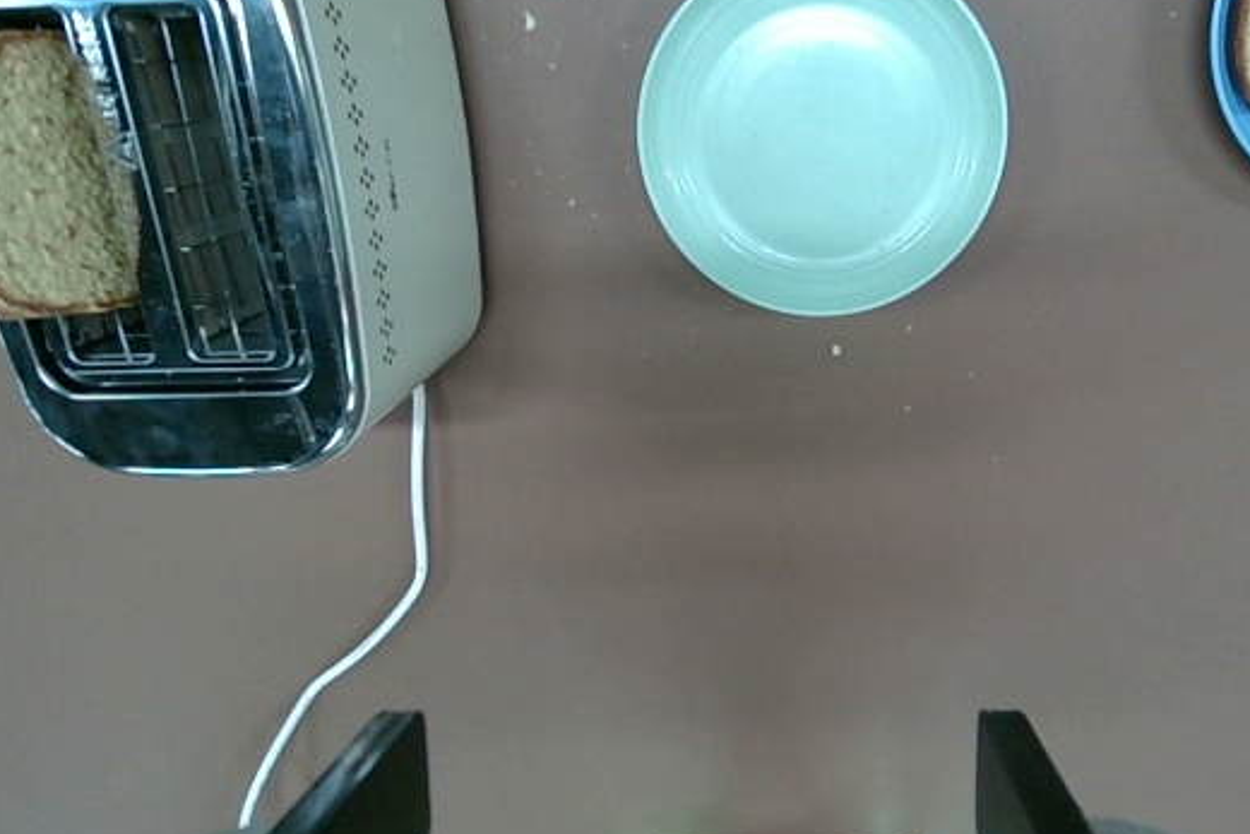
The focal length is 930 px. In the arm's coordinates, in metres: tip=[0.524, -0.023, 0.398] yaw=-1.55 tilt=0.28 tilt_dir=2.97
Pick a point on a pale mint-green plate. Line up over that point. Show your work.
Pale mint-green plate: pixel (823, 102)
Where the gripper would land: (785, 235)
Gap right in the picture ~ 0.022 m
Gap up in the picture ~ 0.074 m
Picture right, in the arm's axes = (cos(yaw), sin(yaw)) = (cos(-1.55), sin(-1.55)) = (0.021, -1.000)
Picture up, in the arm's axes = (-sin(yaw), cos(yaw)) = (1.000, 0.021)
Move = gap right * picture right + gap up * picture up = 0.022 * (0.021, -1.000) + 0.074 * (1.000, 0.021) = (0.074, -0.020) m
Goal = tip + move = (0.524, -0.023) + (0.074, -0.020) = (0.598, -0.043) m
Length of the move = sqrt(0.074**2 + (-0.020)**2) = 0.077 m
Lined up before moving (within 0.02 m)? 0.077 >= 0.02, so no
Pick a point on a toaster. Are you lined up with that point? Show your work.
Toaster: pixel (253, 20)
Where the gripper would land: (785, 235)
Gap right in the picture ~ -0.191 m
Gap up in the picture ~ 0.121 m
Picture right, in the arm's axes = (cos(yaw), sin(yaw)) = (cos(-1.55), sin(-1.55)) = (0.021, -1.000)
Picture up, in the arm's axes = (-sin(yaw), cos(yaw)) = (1.000, 0.021)
Move = gap right * picture right + gap up * picture up = -0.191 * (0.021, -1.000) + 0.121 * (1.000, 0.021) = (0.117, 0.194) m
Goal = tip + move = (0.524, -0.023) + (0.117, 0.194) = (0.641, 0.171) m
Length of the move = sqrt(0.117**2 + 0.194**2) = 0.227 m
Lined up (within 0.02 m)? 0.227 >= 0.02, so no
